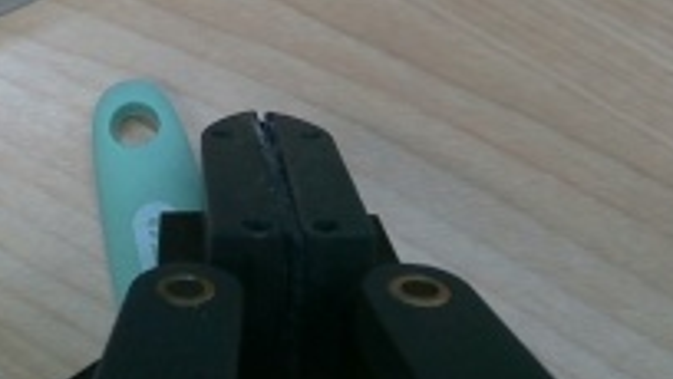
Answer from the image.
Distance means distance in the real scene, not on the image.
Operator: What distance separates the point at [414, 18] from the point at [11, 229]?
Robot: roughly 7.9 centimeters
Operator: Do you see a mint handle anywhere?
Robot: yes
